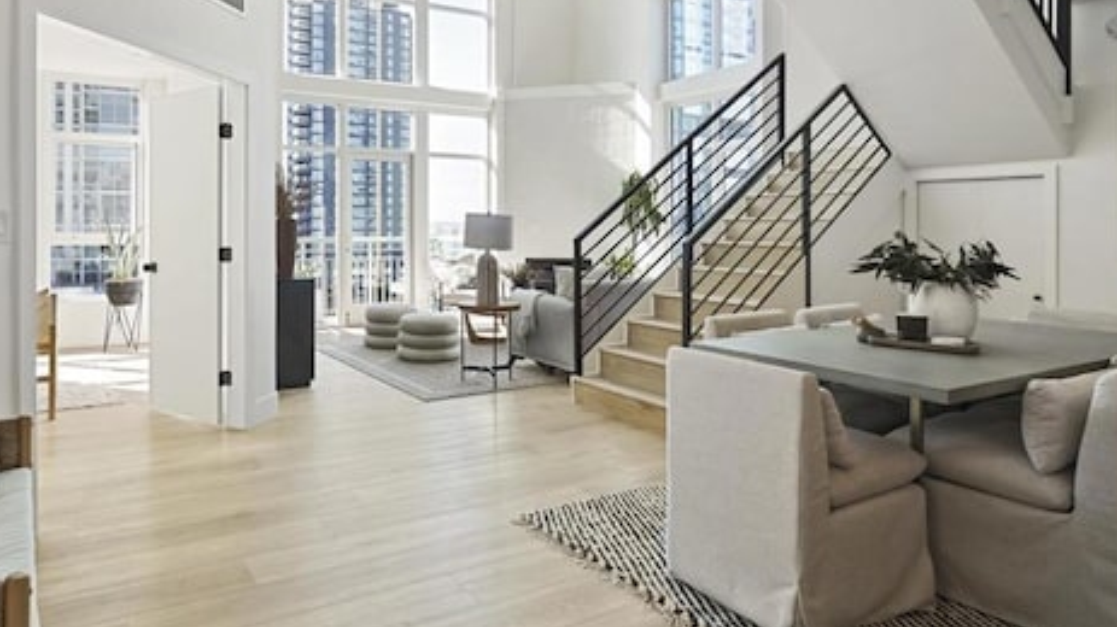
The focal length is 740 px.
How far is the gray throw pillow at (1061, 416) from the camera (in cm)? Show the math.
Edges: (1075, 375), (1043, 474)
Physical size ≈ 30.9 cm
Size in the image = √((1075 - 1043)² + (474 - 375)²) = 104 px
Depth = focal length · physical size / size in the image = 740 · 30.9 / 104 = 219.9 cm
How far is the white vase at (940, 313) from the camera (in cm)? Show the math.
Edges: (906, 310), (979, 310)
Physical size ≈ 28.4 cm
Size in the image = 979 - 906 = 73 px
Depth = focal length · physical size / size in the image = 740 · 28.4 / 73 = 287.9 cm
